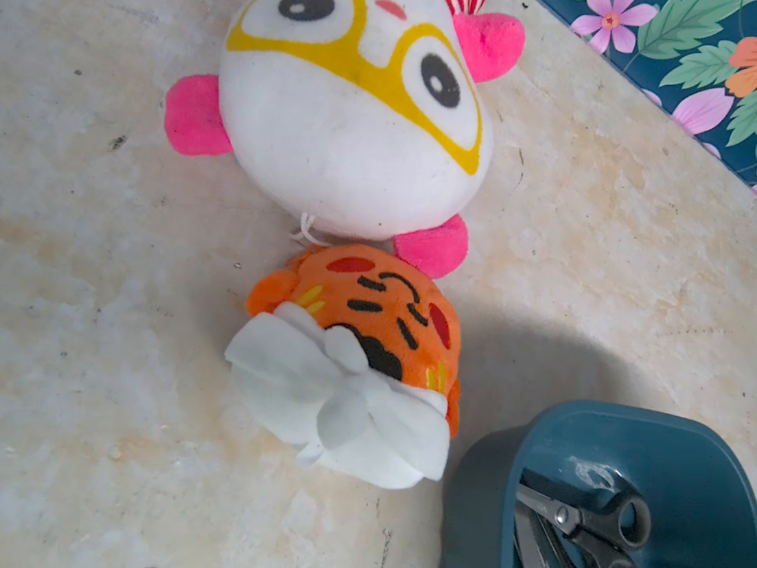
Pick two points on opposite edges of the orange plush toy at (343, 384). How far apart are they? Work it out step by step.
Physical size: about 8.5 cm
Edge pixels: (319, 463), (384, 253)
Size in the image = sqrt((384 - 319)^2 + (463 - 253)^2) = 220 px
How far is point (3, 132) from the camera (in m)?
0.188
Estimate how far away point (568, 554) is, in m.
0.246
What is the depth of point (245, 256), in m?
0.219
